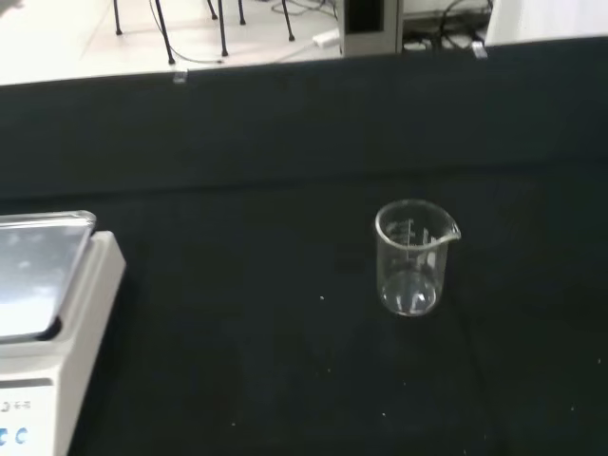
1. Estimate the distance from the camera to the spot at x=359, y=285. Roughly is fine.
The distance from the camera to the spot at x=359, y=285 is 607 mm.
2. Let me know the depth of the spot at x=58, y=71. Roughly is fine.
In this image, the depth of the spot at x=58, y=71 is roughly 2456 mm.
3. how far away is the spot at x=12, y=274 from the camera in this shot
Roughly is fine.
In this image, the depth of the spot at x=12, y=274 is roughly 538 mm.
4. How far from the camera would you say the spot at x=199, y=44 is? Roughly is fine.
Measured from the camera, the spot at x=199, y=44 is 2569 mm away.
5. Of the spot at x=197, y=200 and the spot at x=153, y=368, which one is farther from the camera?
In this photo, of the spot at x=153, y=368 and the spot at x=197, y=200, the more distant one is the spot at x=197, y=200.
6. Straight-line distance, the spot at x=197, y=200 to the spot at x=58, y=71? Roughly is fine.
The distance of the spot at x=197, y=200 from the spot at x=58, y=71 is about 2047 mm.
